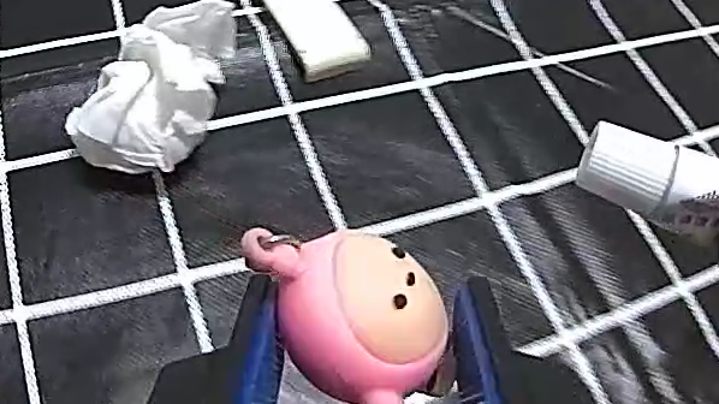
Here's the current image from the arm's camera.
If the image is revealed gradually from the bottom up, which of the white tissue at (150, 112) or the pink keychain toy at (363, 318) appears last?
A. the pink keychain toy B. the white tissue

B. the white tissue

If you cut the picture in two and binned the half with the white tissue at (150, 112), which half, left or right, did you bin?
A. left B. right

A. left

Is a small rightward camera yaw a good way to centre the white tissue at (150, 112)?
A. yes B. no

B. no

